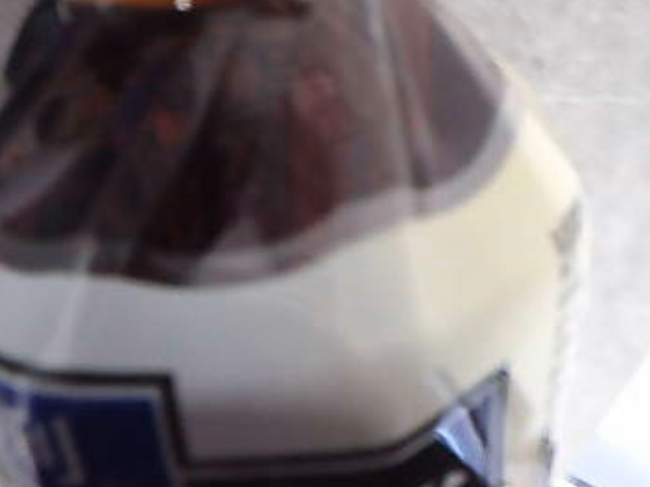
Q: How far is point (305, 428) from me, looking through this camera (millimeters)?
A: Roughly 54 millimeters from the viewpoint.
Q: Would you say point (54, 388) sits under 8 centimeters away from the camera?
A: yes
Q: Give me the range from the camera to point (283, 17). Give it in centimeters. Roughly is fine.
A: It's roughly 13 centimeters from the lens.
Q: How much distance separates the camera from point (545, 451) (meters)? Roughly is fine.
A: Somewhere near 0.20 meters.
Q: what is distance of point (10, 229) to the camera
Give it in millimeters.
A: That's 72 millimeters.
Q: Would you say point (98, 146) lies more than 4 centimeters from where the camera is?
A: yes
